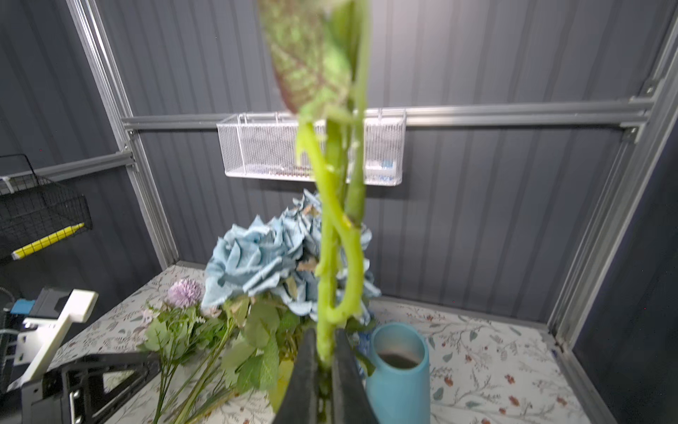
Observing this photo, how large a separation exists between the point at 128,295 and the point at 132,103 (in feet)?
1.879

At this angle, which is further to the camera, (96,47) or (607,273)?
(96,47)

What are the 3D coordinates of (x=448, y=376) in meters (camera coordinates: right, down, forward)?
(0.243, 0.316, 0.472)

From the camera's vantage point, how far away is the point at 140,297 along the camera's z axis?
721 mm

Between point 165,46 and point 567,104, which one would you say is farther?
point 165,46

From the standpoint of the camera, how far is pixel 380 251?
64.8 cm

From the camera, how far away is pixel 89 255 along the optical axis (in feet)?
2.214

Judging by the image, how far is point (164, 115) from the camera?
687 millimetres

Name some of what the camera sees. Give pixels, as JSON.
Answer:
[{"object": "empty blue vase", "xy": [398, 366]}]

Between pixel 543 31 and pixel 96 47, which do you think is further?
pixel 96 47

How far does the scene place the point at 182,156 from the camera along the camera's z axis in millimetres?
724

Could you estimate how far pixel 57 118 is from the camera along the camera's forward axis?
593mm

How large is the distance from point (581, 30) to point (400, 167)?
34.4 centimetres

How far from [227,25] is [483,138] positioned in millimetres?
604

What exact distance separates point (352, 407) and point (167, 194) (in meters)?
0.924

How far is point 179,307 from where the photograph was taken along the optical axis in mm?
515

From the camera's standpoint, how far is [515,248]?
0.539 metres

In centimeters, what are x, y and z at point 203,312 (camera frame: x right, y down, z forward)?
(-27.1, 21.9, 52.6)
